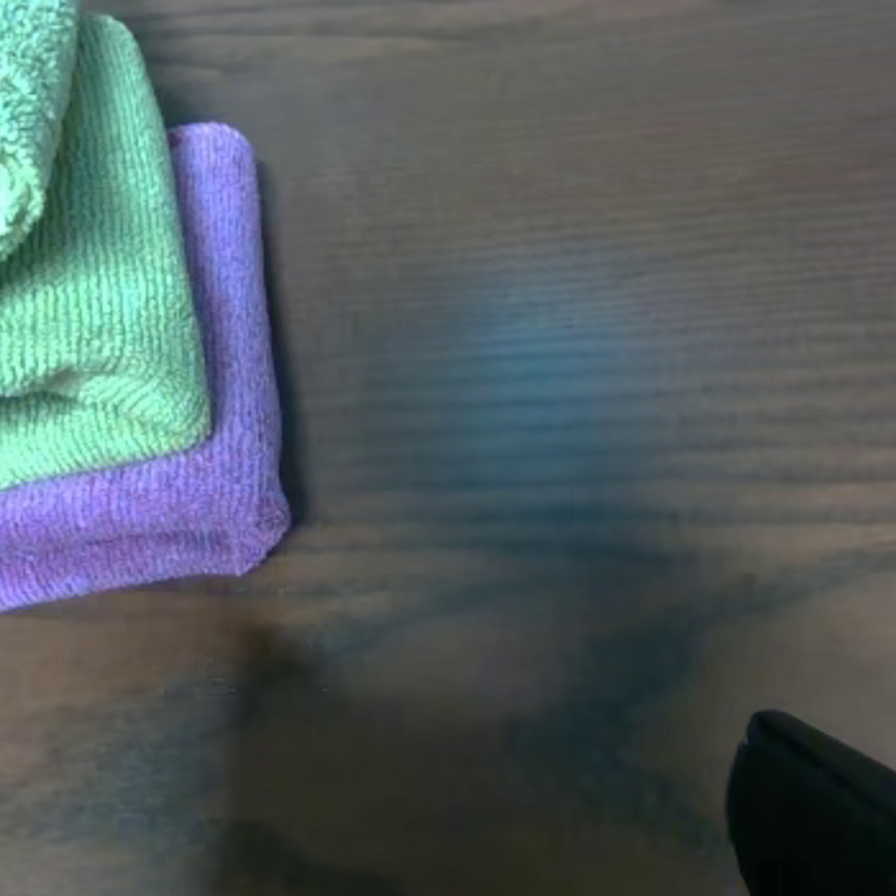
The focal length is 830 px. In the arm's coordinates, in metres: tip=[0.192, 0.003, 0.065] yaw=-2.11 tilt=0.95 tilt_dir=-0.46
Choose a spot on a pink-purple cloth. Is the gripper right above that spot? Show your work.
Pink-purple cloth: at (170, 515)
Going straight down, the gripper lands at: (370, 817)
Offset right in the image ≈ -0.038 m
Offset up in the image ≈ 0.055 m
Image right, in the arm's axes = (cos(yaw), sin(yaw)) = (cos(-2.11), sin(-2.11)) = (-0.513, -0.858)
Image up, in the arm's axes = (-sin(yaw), cos(yaw)) = (0.858, -0.513)
Move = offset right × image right + offset up × image up = -0.038 × (-0.513, -0.858) + 0.055 × (0.858, -0.513) = (0.067, 0.004) m
Goal = tip + move = (0.192, 0.003) + (0.067, 0.004) = (0.259, 0.007) m
Length of the move = √(0.067² + 0.004²) = 0.067 m
Lined up (within 0.02 m)? 0.067 ≥ 0.02, so no
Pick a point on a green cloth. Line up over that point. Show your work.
Green cloth: at (39, 385)
Going straight down, the gripper lands at: (370, 817)
Offset right in the image ≈ -0.054 m
Offset up in the image ≈ 0.067 m
Image right, in the arm's axes = (cos(yaw), sin(yaw)) = (cos(-2.11), sin(-2.11)) = (-0.513, -0.858)
Image up, in the arm's axes = (-sin(yaw), cos(yaw)) = (0.858, -0.513)
Move = offset right × image right + offset up × image up = -0.054 × (-0.513, -0.858) + 0.067 × (0.858, -0.513) = (0.085, 0.012) m
Goal = tip + move = (0.192, 0.003) + (0.085, 0.012) = (0.277, 0.015) m
Length of the move = √(0.085² + 0.012²) = 0.086 m
Already lined up (within 0.02 m)? 0.086 ≥ 0.02, so no
